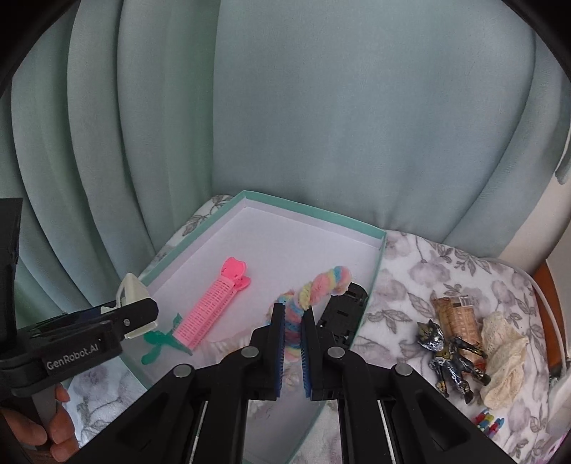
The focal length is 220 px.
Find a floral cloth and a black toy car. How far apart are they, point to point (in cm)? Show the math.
Floral cloth: pixel (428, 271), depth ~ 25.3 cm
Black toy car: pixel (343, 311), depth ~ 19.3 cm
Offset in the image plane ~ 14.1 cm
Depth offset = 25.3 - 19.3 = 6.0 cm
Straight-line distance = sqrt(offset in the image plane**2 + depth offset**2) = sqrt(14.1**2 + 6.0**2) = 15.3 cm
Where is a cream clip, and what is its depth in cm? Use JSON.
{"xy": [132, 289], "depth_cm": 15.1}
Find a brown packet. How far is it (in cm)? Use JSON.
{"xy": [457, 314], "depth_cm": 18.0}
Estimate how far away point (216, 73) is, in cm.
20.3
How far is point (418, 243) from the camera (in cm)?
28.5
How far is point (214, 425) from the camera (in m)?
0.041
